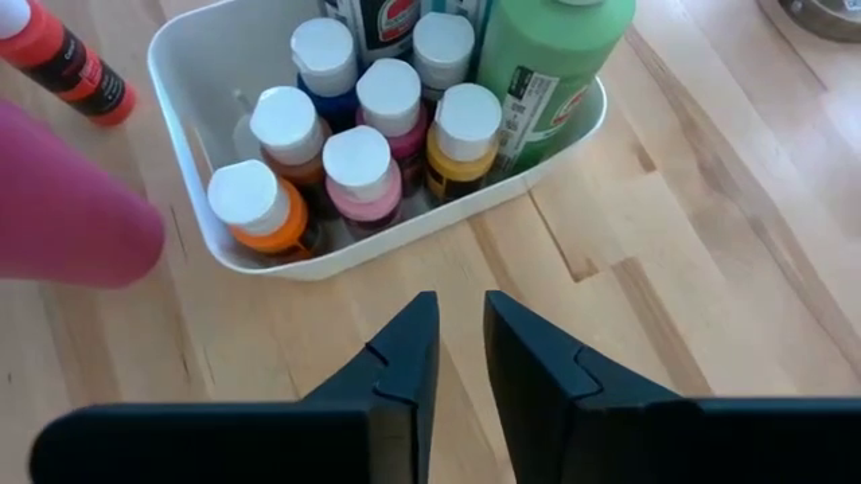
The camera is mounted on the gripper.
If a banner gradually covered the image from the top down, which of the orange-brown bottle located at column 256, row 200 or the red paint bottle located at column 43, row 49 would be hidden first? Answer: the red paint bottle
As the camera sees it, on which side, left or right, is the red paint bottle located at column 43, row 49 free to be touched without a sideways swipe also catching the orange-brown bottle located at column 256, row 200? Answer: left
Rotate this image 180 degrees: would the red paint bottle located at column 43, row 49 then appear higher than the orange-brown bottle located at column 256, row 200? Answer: no
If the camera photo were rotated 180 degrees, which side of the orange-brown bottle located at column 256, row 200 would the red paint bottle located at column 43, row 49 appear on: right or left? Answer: right
